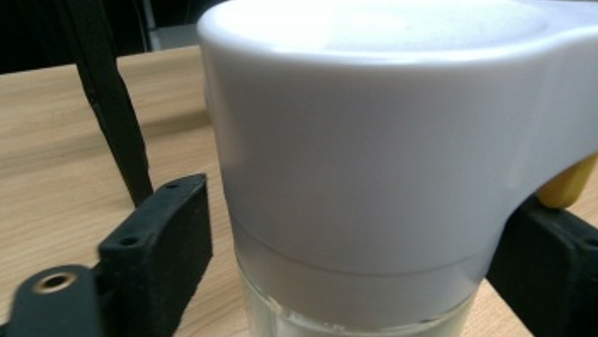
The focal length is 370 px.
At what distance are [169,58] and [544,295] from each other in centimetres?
50.0

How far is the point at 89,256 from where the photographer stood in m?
0.193

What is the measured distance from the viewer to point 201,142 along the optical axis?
29.6 cm

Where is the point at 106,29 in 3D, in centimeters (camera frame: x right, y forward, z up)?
(-9.0, 17.5, 6.5)

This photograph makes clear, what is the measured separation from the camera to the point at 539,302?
0.225 ft

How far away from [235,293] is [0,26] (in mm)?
2043

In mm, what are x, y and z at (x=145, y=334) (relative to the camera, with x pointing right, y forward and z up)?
(-28, 67, -31)

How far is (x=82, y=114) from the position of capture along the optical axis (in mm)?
343

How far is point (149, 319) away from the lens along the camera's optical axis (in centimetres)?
6.6

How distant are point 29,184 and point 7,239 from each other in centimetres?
5.6

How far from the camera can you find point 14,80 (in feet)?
1.389

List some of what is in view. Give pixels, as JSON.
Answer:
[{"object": "white-lidded jar", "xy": [384, 143]}]

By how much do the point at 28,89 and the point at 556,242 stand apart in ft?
1.591

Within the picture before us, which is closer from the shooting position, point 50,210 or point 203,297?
point 203,297

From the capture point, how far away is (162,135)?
307 millimetres

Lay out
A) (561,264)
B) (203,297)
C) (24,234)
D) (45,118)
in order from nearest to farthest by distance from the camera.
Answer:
(561,264) < (203,297) < (24,234) < (45,118)

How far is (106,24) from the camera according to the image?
0.572 ft

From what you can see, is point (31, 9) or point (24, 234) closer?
point (24, 234)
